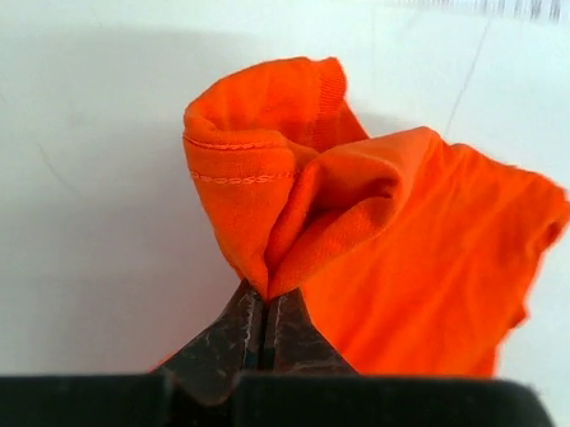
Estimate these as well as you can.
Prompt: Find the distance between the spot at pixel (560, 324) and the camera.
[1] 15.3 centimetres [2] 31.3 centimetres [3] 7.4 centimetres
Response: [2] 31.3 centimetres

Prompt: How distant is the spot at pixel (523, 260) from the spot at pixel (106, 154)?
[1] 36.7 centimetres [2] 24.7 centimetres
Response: [2] 24.7 centimetres

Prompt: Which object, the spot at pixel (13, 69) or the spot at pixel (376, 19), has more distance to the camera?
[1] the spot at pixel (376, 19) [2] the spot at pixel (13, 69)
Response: [1] the spot at pixel (376, 19)

